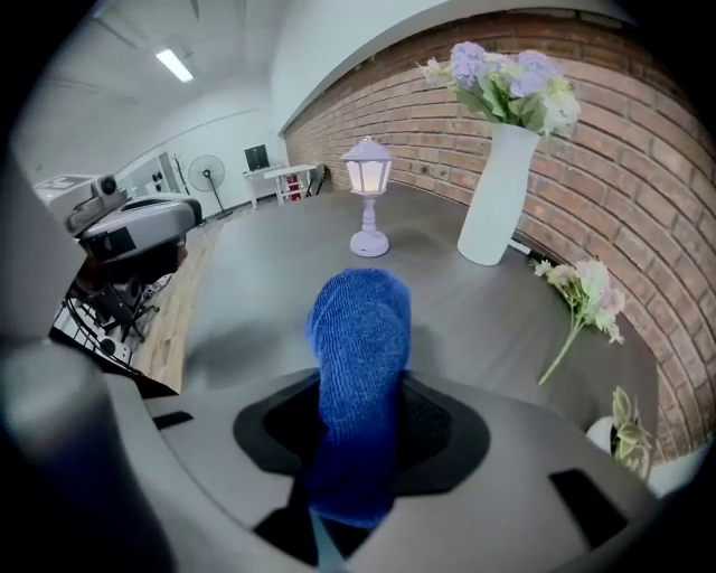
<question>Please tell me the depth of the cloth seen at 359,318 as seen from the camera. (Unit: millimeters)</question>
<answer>~96 millimeters.</answer>
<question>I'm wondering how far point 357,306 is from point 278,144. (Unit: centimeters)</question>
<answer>~450.0 centimeters.</answer>
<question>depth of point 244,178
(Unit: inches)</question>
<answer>~115.4 inches.</answer>
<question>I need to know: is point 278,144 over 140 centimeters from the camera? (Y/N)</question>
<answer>Y.</answer>
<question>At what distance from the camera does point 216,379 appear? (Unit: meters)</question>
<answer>~0.151 meters.</answer>
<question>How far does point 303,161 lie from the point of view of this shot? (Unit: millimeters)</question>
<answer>~2111 millimeters.</answer>
